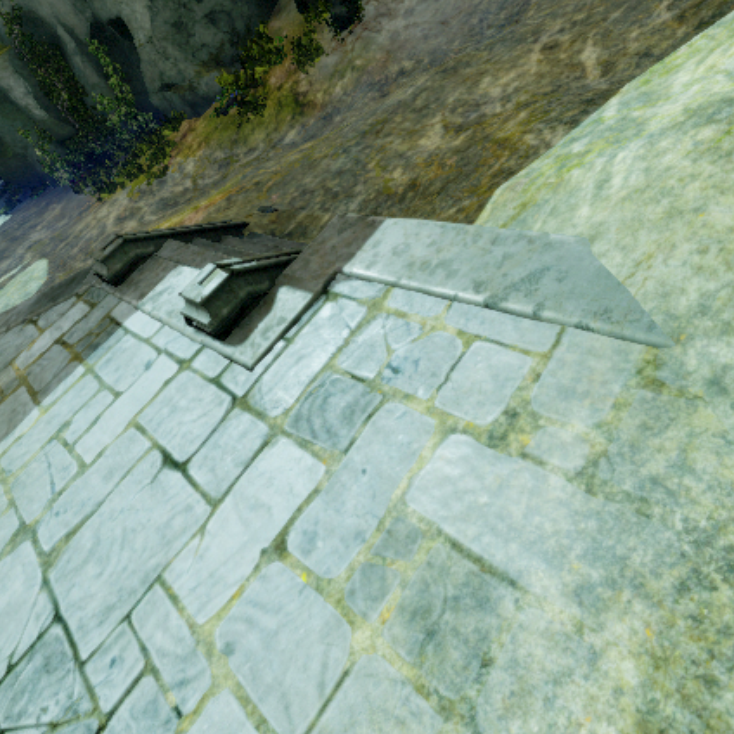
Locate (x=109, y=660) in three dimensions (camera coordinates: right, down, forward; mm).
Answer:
(-1409, 1598, 3487)

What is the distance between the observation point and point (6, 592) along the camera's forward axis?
442 cm

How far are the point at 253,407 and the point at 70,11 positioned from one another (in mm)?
18312

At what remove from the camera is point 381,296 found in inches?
168

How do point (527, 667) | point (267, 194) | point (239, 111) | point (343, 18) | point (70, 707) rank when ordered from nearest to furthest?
point (527, 667) → point (70, 707) → point (267, 194) → point (343, 18) → point (239, 111)

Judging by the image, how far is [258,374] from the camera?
14.6 feet

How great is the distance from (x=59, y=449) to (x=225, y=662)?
3.14 m

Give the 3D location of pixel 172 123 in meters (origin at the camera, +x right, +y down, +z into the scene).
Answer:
(-5.43, -6.91, 15.32)

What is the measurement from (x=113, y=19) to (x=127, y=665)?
57.4ft

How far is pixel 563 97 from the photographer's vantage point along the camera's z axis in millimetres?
6315

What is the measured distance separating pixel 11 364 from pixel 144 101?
47.0 feet

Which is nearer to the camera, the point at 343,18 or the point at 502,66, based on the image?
the point at 502,66

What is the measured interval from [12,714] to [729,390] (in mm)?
4247

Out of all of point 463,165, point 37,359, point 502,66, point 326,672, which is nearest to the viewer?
point 326,672

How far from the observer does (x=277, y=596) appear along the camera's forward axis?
3.12 meters

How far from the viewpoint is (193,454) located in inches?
168

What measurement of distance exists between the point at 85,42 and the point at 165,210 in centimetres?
829

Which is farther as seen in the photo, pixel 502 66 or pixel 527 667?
pixel 502 66

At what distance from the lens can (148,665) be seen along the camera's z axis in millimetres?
3314

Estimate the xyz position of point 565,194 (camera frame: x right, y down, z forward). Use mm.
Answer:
(1522, -1324, 3977)

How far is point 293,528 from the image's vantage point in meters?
3.34

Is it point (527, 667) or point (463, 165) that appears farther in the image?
point (463, 165)

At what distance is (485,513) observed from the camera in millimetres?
2756
